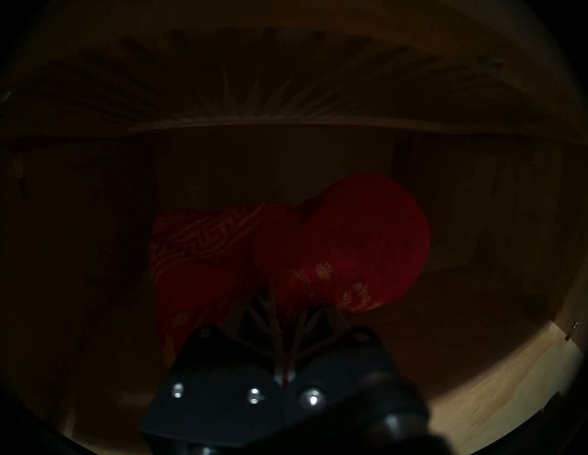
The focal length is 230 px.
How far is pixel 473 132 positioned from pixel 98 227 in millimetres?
373

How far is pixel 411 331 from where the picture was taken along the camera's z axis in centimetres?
15.1

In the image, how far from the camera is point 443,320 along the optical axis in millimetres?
157

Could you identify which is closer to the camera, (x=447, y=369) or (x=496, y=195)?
(x=447, y=369)

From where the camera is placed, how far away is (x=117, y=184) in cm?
19.0

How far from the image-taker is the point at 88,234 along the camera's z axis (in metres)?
0.147

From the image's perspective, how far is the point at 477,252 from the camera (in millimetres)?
230

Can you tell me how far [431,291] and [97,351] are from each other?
27.4 centimetres

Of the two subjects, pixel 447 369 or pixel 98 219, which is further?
pixel 98 219

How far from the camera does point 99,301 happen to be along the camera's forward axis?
0.153 meters

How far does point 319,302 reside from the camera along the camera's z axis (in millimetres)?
113

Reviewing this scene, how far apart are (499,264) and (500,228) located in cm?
3.9

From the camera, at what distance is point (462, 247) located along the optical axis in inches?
9.82

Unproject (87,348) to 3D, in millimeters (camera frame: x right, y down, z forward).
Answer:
(-146, 88, 127)

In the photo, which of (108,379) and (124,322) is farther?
(124,322)

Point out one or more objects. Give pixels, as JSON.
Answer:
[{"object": "towel", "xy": [360, 241]}]

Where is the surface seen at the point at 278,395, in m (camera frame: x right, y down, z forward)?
(-0.003, 0.045, 0.054)
